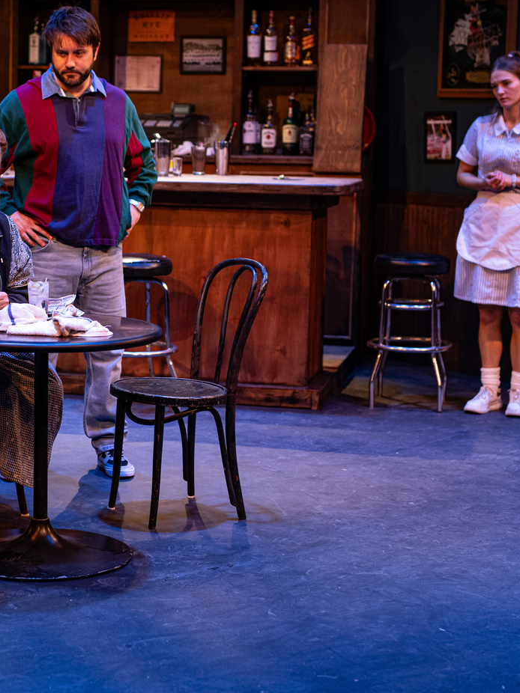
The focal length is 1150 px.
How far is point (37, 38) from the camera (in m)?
7.566
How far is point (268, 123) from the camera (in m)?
7.250
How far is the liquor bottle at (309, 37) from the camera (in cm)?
719.9
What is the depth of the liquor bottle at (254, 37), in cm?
727.0
